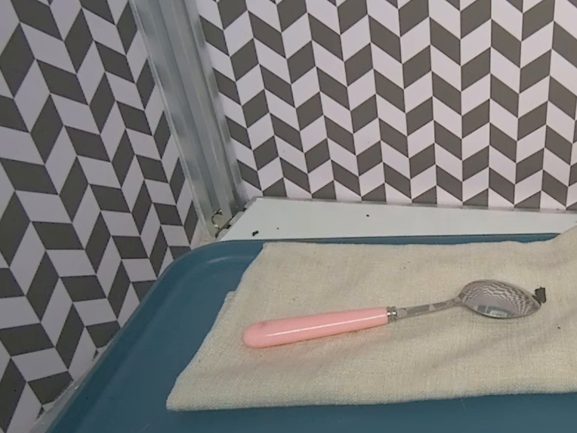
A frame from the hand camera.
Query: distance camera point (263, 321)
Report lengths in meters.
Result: About 0.334 meters
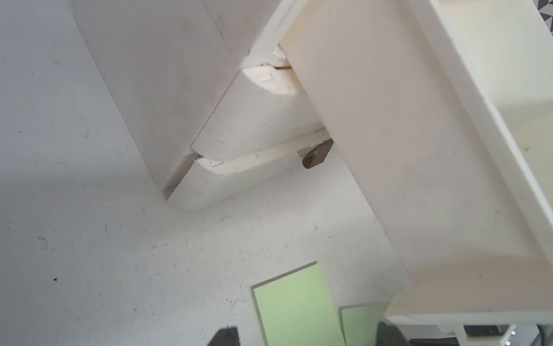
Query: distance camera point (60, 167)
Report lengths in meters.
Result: About 0.233 meters
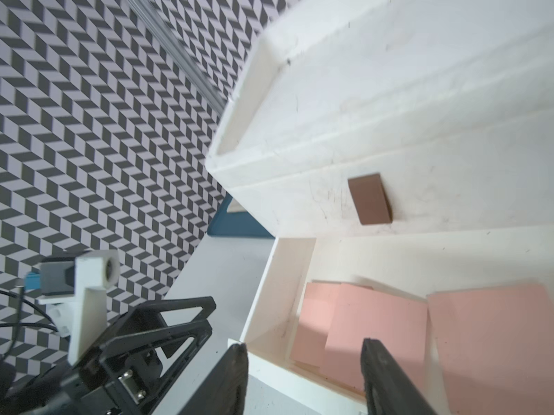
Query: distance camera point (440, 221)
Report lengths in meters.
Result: About 0.149 meters
